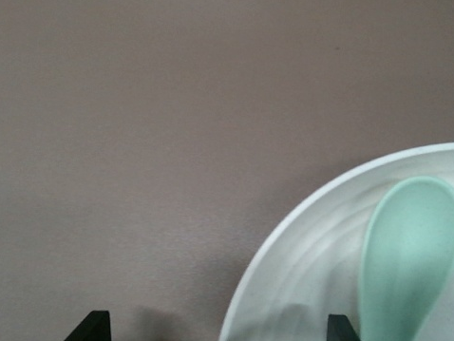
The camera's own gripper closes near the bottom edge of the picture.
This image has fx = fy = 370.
Which side would I find the plate near (277,288) on relative to my fingers, left or right?
Answer: right
Along the approach axis only, how far from the fingertips to the plate near (277,288), in meters?
Answer: Around 0.005 meters forward.
